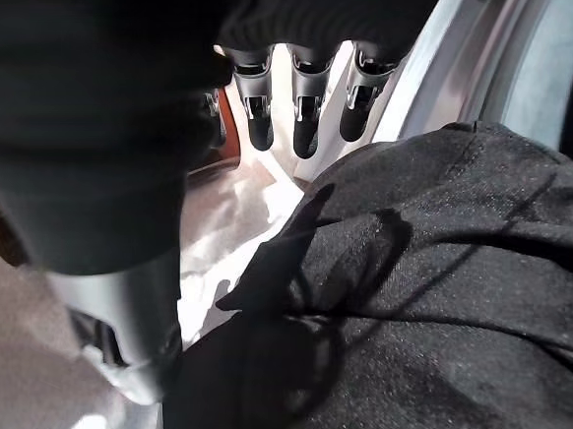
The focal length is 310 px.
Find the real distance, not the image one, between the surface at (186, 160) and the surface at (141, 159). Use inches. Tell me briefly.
roughly 0.4 in

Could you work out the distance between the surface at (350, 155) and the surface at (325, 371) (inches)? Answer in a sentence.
I'd say 4.9 in.

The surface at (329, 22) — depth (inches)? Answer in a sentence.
It's roughly 2.8 in from the lens.

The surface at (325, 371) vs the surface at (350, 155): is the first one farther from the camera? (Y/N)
N

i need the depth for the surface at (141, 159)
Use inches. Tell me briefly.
2.2 in or so.

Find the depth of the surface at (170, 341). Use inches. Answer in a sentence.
Its depth is about 3.4 in.

